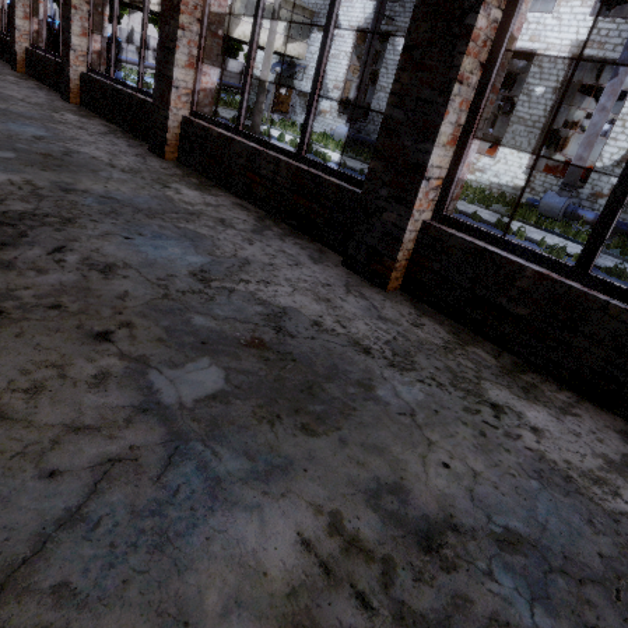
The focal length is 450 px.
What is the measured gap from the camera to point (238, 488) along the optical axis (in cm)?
185

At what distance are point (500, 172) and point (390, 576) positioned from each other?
2395 centimetres

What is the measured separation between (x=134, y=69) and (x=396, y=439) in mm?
53266

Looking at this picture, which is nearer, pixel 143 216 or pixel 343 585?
pixel 343 585

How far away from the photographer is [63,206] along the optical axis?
13.3 ft

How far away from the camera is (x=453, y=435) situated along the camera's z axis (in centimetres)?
248

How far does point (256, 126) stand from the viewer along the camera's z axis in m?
22.0

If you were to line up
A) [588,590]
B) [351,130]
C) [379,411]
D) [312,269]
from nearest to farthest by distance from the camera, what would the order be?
[588,590]
[379,411]
[312,269]
[351,130]

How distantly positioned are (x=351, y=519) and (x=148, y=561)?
2.50 ft

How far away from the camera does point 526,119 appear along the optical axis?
68.5 ft

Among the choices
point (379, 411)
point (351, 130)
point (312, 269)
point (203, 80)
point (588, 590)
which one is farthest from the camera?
point (351, 130)

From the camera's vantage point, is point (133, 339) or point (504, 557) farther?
point (133, 339)

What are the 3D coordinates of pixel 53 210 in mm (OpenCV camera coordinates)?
(-2298, -925, 3926)

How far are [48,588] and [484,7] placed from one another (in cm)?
402

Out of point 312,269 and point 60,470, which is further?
point 312,269

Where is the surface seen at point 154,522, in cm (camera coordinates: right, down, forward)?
(-56, 73, 164)

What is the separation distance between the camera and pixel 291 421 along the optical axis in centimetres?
226

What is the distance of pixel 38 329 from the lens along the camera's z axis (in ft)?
7.95

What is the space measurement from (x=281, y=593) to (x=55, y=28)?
35707 millimetres

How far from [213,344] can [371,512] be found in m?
1.31

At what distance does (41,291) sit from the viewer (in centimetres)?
275

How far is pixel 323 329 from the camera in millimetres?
3188

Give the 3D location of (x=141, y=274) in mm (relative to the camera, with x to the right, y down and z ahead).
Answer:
(-1250, -294, 3256)
